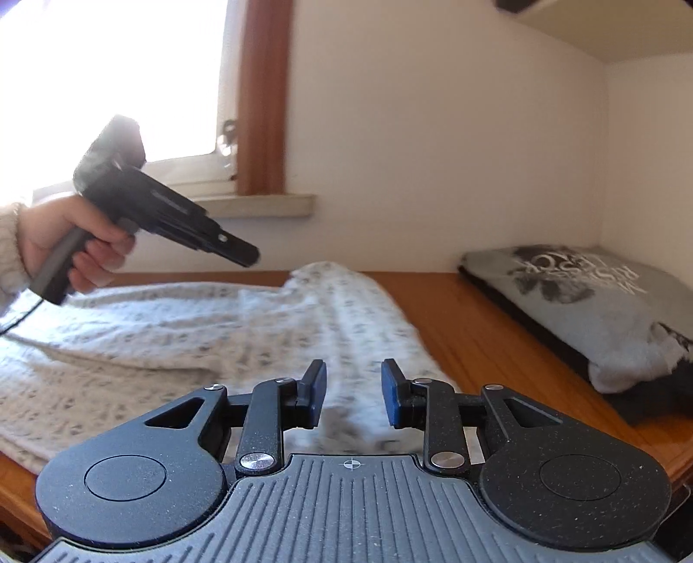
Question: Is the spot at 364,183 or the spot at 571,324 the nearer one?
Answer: spot at 571,324

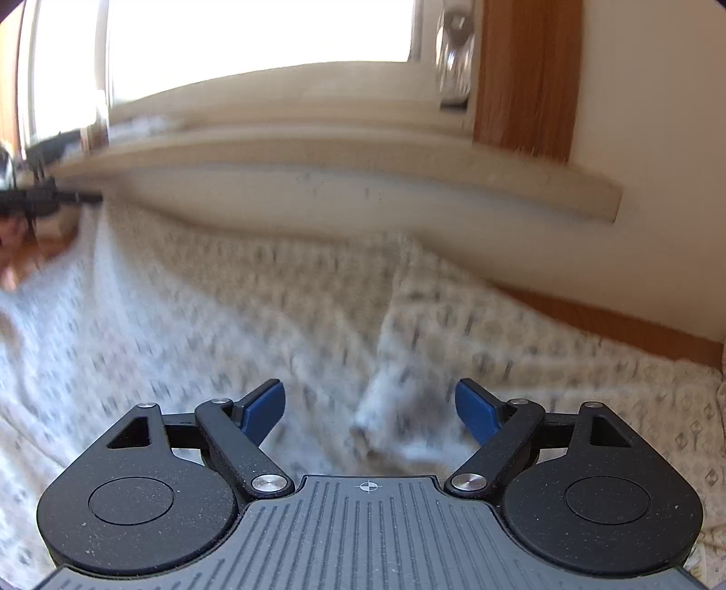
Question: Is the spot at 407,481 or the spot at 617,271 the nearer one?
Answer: spot at 407,481

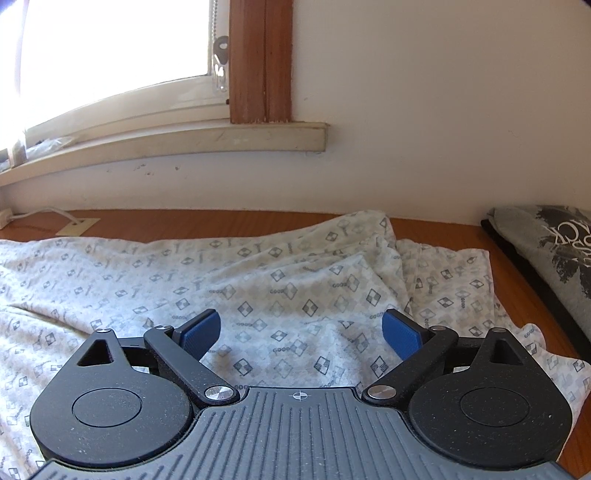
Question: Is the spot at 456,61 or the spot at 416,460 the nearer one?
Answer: spot at 416,460

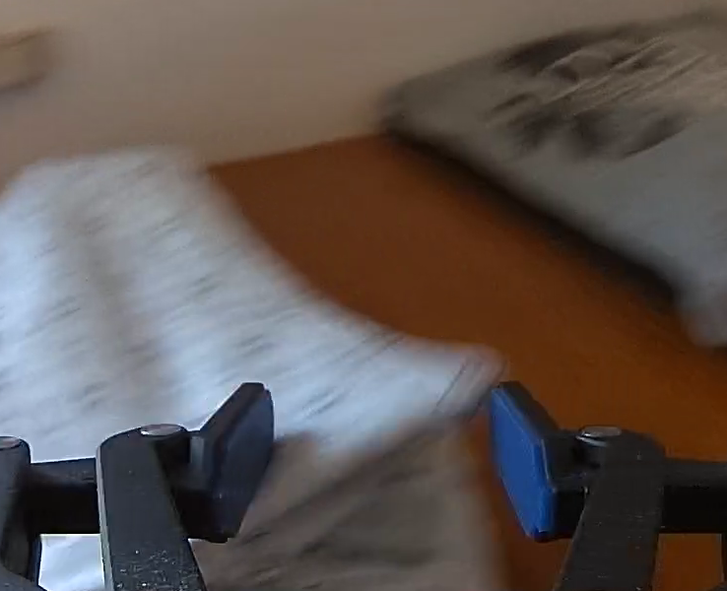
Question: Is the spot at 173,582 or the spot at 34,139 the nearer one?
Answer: spot at 173,582

